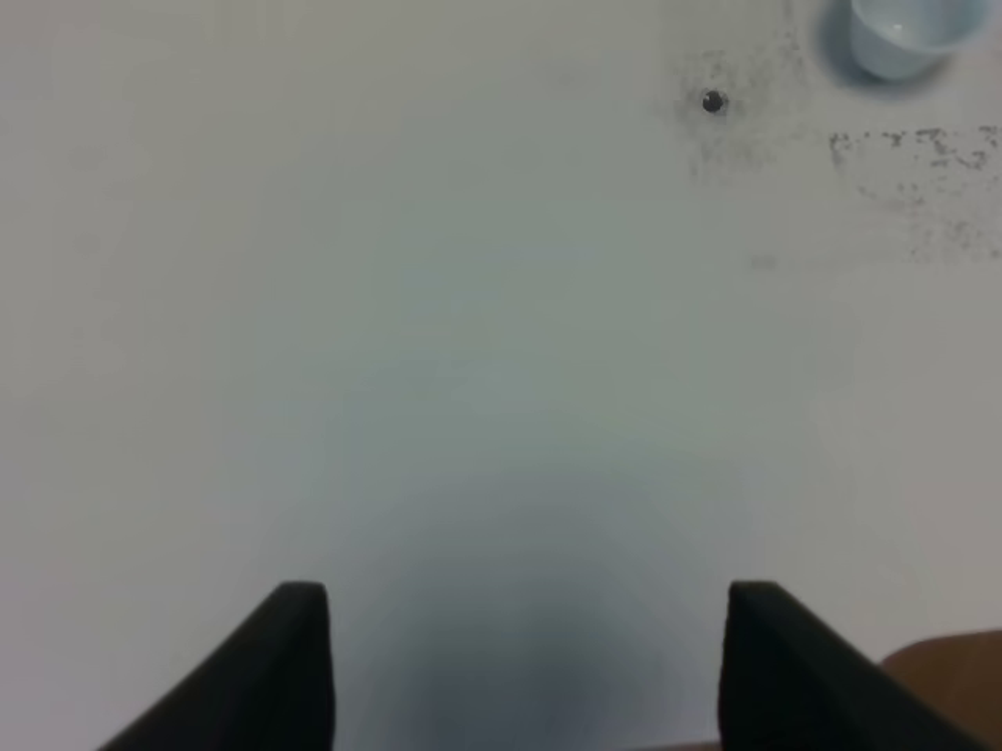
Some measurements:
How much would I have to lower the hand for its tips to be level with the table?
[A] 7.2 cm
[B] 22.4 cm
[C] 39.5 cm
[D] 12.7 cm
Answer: B
